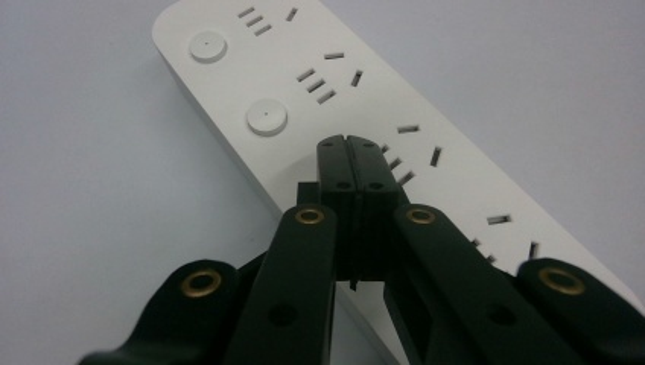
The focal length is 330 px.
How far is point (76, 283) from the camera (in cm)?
12.8
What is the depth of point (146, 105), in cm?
15.8
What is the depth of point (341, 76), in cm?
12.4
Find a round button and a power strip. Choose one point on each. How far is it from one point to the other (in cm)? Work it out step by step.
Round button: pixel (266, 111), depth ≈ 11.7 cm
Power strip: pixel (289, 85), depth ≈ 12.3 cm
Gap in the image plane ≈ 1.3 cm
Depth gap = 12.3 - 11.7 = 0.6 cm
Straight-line distance = √(gap in the image plane² + depth gap²) = √(1.3² + 0.6²) = 1.4 cm
